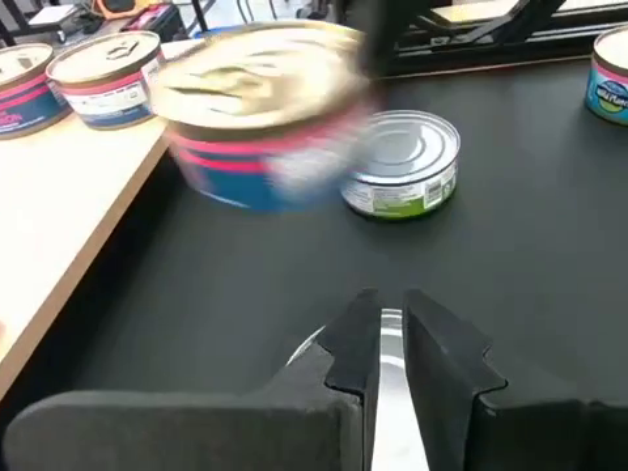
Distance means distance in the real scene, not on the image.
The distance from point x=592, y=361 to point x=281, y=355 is 0.150 m.
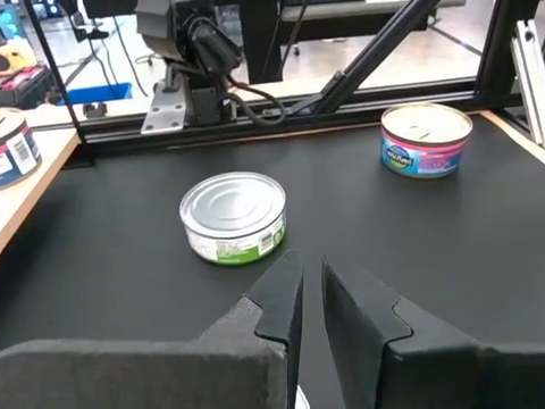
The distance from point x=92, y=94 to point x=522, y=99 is 2.197 m.
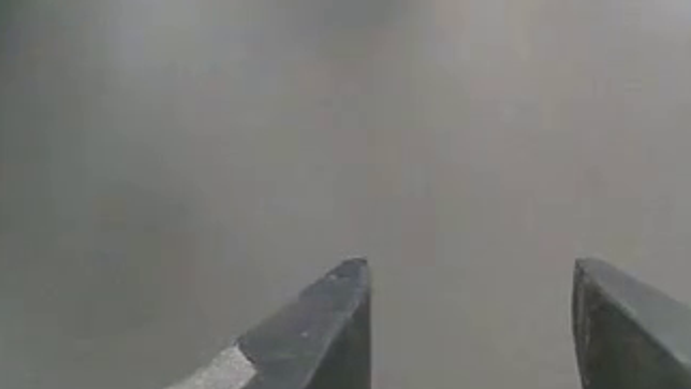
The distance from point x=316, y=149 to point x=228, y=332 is 0.064 m.
